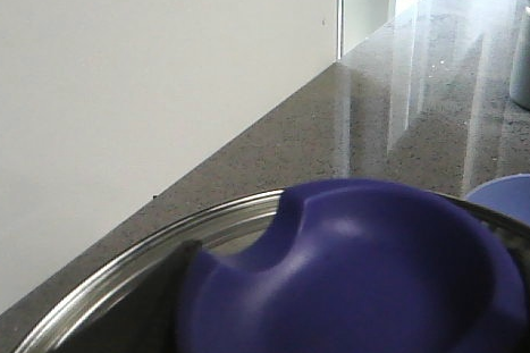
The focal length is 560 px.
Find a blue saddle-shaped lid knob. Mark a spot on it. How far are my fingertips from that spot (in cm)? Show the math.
Where the fingertips would meet: pixel (345, 283), depth: about 11.6 cm
Blue saddle-shaped lid knob: pixel (373, 307), depth: about 10.6 cm
Ahead = object depth - fingertip depth = 10.6 - 11.6 = -1.0 cm
Right of the fingertips: about 0.5 cm
Down from the fingertips: about 0.1 cm
Distance = sqrt(ahead^2 + right^2 + down^2) = sqrt((-1.0)^2 + 0.5^2 + 0.1^2) = 1.1 cm
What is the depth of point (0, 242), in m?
0.350
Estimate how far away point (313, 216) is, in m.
0.119
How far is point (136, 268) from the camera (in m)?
0.175
